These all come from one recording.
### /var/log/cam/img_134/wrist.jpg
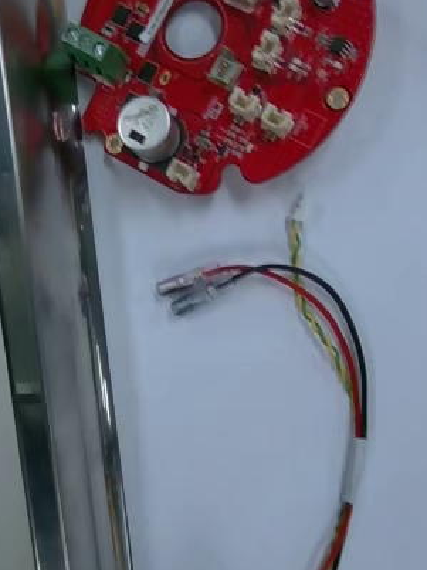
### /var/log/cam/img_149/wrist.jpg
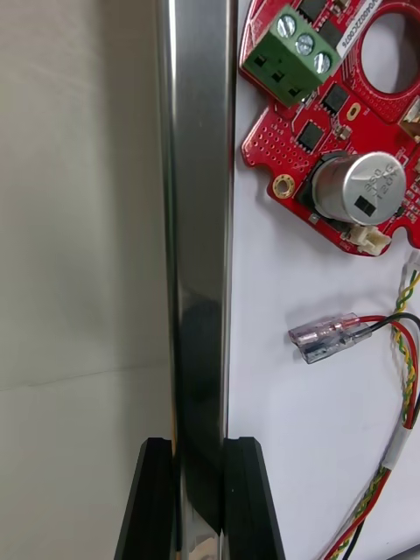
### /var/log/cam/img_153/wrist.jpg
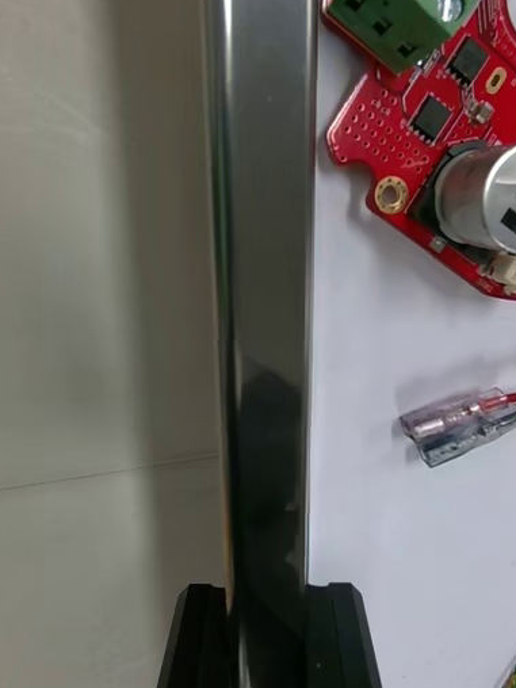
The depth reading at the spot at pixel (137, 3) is 9 cm.
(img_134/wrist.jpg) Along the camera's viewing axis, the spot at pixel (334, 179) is 19 cm out.
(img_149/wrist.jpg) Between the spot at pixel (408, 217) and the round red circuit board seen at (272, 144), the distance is 6 cm.
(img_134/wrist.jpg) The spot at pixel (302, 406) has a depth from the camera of 19 cm.
